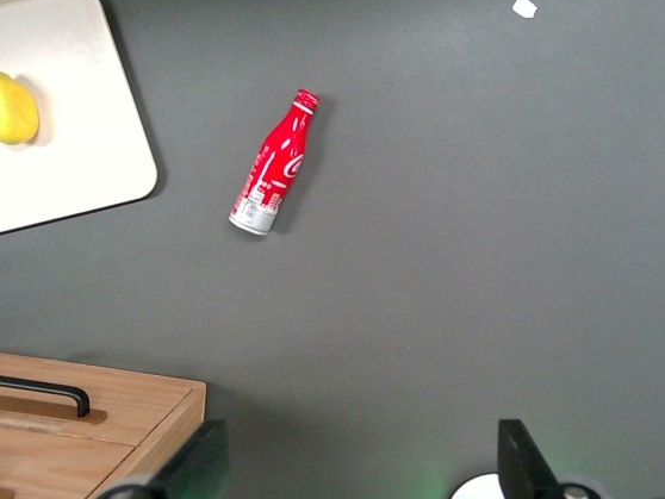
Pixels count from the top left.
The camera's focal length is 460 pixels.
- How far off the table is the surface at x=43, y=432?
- Approximately 15.2 centimetres.
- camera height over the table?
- Approximately 60.8 centimetres.
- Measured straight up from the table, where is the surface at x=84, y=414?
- Approximately 11.5 centimetres.
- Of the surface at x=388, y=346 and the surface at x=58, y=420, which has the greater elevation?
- The surface at x=58, y=420.
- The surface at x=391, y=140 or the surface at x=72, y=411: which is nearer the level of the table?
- The surface at x=391, y=140.
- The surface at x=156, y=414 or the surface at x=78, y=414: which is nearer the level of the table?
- The surface at x=156, y=414.
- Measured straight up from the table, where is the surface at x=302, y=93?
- Approximately 2.5 centimetres.
